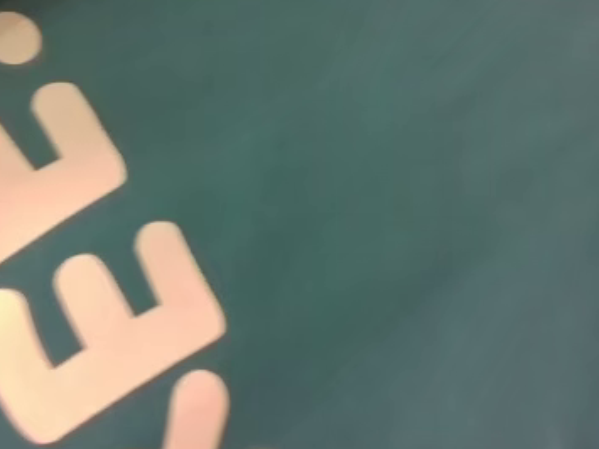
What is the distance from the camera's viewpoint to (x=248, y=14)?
0.27 meters

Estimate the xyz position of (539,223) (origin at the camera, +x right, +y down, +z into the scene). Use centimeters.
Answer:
(6.4, 0.0, 28.0)

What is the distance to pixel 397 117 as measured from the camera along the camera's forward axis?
0.897 feet

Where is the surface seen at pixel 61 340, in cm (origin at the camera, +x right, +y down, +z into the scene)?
(-5.2, 2.5, 22.0)

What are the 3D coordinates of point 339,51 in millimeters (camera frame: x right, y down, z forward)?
(11, -46, 272)

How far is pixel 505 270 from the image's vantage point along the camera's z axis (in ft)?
0.89

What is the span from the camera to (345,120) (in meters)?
0.27

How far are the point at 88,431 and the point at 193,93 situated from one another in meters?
0.09

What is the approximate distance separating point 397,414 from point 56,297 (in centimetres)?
8.5

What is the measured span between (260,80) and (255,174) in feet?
0.09

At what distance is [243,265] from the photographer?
9.57 inches

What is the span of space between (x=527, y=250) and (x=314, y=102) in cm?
6.8

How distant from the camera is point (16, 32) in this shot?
237 millimetres

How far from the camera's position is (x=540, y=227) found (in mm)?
280

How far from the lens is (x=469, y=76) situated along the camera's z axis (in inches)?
11.29

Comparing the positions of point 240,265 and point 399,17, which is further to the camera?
point 399,17

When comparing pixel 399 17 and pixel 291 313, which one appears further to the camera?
pixel 399 17

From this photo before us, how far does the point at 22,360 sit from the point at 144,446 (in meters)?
0.03

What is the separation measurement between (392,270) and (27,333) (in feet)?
0.30

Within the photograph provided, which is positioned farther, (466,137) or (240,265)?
(466,137)

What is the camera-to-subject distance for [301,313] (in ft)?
0.80
